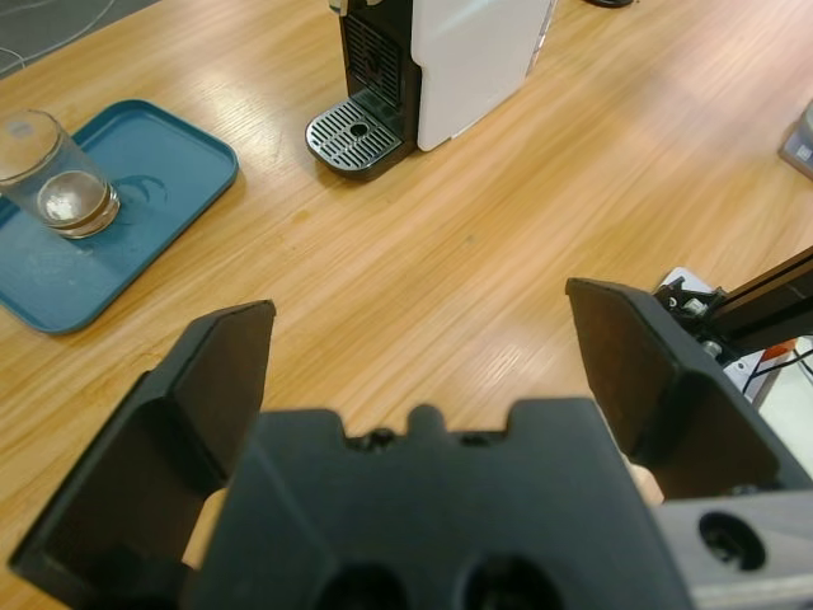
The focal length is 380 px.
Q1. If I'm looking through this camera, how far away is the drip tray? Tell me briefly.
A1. It's about 384 mm away.

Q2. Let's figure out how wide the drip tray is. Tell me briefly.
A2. Approximately 88 mm.

